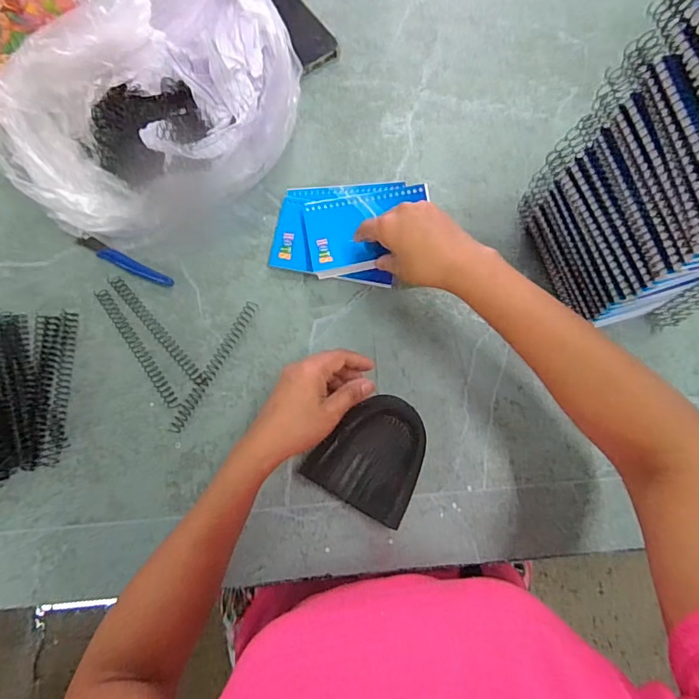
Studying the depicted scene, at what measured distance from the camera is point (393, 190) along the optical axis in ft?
1.66

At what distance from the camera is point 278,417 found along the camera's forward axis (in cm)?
38.1

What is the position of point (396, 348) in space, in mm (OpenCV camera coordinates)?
(49, -1, 486)

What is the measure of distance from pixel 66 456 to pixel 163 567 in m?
0.18

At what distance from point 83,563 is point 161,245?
327 mm

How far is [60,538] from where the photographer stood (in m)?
0.45

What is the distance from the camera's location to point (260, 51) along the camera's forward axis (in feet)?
1.48

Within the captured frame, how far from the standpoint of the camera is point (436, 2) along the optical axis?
1.969 ft

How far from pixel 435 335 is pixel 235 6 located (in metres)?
0.35

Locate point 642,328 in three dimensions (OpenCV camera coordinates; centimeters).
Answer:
(30.2, -2.1, 48.8)

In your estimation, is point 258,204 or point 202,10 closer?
point 202,10

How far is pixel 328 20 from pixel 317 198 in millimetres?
261

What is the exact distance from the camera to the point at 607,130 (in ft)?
1.22

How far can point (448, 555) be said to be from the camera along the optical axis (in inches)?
17.27

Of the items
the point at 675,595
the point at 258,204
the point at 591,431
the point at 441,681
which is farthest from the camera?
the point at 258,204

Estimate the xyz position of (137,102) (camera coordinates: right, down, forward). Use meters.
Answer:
(-0.231, -0.269, 0.515)

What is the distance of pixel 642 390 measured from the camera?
0.32 m

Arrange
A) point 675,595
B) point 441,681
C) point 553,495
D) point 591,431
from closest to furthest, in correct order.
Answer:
point 441,681
point 675,595
point 591,431
point 553,495

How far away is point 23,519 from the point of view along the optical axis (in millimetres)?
455

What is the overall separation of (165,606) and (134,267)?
33.6cm

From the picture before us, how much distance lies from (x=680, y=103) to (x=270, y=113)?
13.53 inches

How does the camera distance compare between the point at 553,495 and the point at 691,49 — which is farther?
the point at 553,495

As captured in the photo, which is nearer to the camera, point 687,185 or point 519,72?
point 687,185
